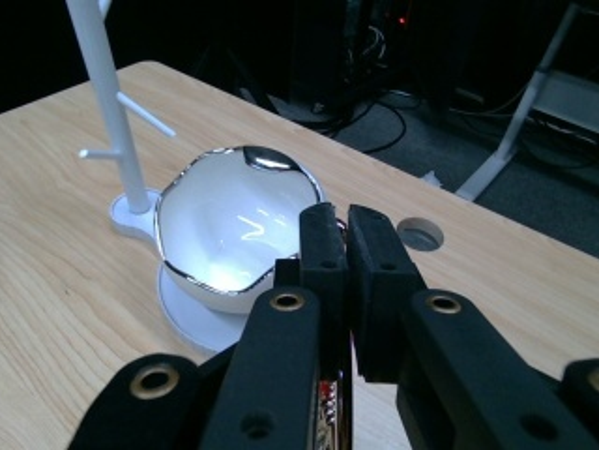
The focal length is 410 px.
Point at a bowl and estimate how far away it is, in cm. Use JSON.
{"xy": [236, 197], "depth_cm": 36.9}
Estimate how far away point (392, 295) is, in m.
0.079
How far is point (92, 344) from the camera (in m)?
0.320
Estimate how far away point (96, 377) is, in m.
0.301
